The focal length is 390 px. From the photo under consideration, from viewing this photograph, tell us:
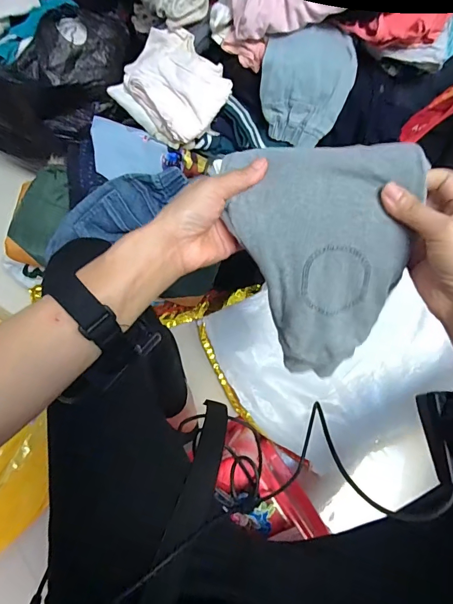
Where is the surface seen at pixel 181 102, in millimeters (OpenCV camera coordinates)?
(-76, -337, 656)

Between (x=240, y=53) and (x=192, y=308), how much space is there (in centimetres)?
49.8

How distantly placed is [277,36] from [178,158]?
0.827 ft

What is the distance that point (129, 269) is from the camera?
0.993 ft

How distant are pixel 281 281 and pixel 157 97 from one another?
465 mm

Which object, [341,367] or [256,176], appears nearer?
[256,176]

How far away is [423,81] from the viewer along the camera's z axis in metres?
0.700

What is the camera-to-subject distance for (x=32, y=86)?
73.5cm

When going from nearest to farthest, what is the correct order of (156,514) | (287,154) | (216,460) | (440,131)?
(287,154)
(156,514)
(216,460)
(440,131)

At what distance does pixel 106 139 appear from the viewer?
2.254ft

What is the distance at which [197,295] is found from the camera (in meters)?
0.820

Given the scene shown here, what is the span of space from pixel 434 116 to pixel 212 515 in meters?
0.772

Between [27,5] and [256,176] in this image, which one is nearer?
[256,176]

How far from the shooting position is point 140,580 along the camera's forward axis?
0.342 meters

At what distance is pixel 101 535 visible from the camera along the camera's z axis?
371 mm

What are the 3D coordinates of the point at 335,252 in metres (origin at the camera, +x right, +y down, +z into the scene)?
(0.094, -0.043, 0.334)

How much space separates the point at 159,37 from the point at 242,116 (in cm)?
19.5

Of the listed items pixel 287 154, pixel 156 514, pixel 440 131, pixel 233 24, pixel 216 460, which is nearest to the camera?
pixel 287 154

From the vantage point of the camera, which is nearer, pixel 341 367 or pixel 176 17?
pixel 176 17

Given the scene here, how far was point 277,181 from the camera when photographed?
1.092 ft

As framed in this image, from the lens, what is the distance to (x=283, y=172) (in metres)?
0.332

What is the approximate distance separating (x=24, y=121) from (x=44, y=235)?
0.894 ft

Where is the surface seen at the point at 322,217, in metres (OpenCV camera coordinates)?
(0.081, -0.071, 0.327)
